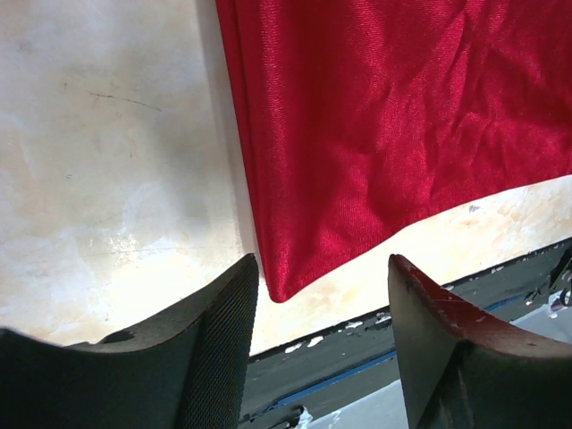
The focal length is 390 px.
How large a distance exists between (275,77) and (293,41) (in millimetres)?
13

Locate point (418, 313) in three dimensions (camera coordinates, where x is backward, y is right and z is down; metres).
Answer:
(-0.098, 0.035, 0.026)

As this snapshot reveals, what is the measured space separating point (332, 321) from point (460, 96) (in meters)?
0.159

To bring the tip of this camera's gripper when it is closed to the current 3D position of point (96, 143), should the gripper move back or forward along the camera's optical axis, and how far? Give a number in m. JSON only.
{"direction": "back", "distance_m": 0.021}

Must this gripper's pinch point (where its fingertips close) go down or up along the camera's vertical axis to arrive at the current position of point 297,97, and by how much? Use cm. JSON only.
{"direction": "up", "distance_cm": 6.2}

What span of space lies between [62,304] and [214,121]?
93mm

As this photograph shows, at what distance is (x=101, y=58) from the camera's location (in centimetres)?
11.4

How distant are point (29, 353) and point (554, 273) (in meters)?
0.490

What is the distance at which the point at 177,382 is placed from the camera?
69mm

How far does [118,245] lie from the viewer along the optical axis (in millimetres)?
153

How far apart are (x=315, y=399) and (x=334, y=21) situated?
10.80 inches

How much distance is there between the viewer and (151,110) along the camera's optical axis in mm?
128

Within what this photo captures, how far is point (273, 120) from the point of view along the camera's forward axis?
0.142m

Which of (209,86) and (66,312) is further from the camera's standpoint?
(66,312)

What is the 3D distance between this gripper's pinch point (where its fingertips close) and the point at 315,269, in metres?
0.049

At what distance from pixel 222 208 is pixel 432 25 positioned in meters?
0.114

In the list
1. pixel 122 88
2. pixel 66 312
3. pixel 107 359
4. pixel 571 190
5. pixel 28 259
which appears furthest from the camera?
pixel 571 190

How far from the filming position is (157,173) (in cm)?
14.2

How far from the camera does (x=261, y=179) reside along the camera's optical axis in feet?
0.509

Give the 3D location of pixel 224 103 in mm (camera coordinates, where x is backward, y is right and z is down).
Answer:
(-136, -21, -39)

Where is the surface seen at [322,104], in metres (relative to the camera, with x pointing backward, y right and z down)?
(-0.149, 0.014, -0.043)

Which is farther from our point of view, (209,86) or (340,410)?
(340,410)

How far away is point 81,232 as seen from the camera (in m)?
0.143

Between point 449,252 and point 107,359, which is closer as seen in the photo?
point 107,359

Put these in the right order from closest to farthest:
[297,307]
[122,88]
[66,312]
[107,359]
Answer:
[107,359]
[122,88]
[66,312]
[297,307]

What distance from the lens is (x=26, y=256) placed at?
140 mm

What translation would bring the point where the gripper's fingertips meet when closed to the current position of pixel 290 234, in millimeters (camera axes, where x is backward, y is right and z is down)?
(-27, -12, -10)
